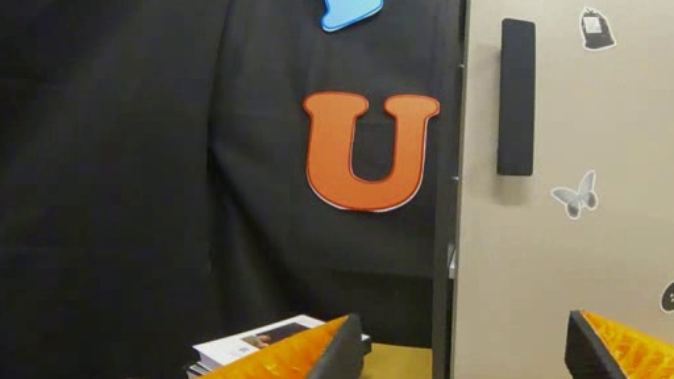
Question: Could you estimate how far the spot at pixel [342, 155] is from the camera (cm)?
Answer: 90.2

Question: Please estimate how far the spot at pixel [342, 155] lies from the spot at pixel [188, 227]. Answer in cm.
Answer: 40.0

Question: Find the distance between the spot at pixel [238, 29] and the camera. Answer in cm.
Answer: 98.2

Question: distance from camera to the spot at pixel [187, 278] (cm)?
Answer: 91.9

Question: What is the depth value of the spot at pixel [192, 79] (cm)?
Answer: 91.8

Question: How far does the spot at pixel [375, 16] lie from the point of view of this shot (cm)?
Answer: 93.0

